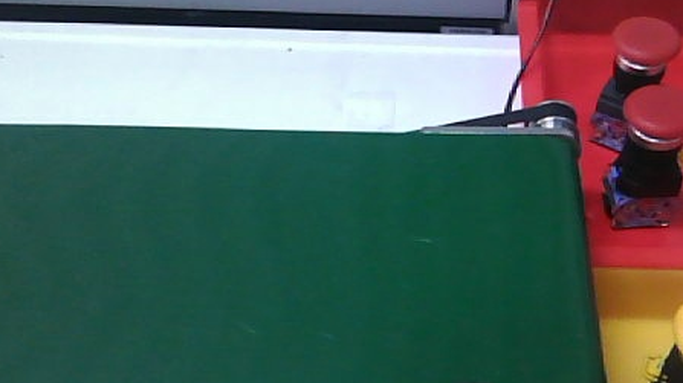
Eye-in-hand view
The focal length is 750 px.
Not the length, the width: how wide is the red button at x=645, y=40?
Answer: Around 35 millimetres.
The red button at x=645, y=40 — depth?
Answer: Around 412 millimetres.
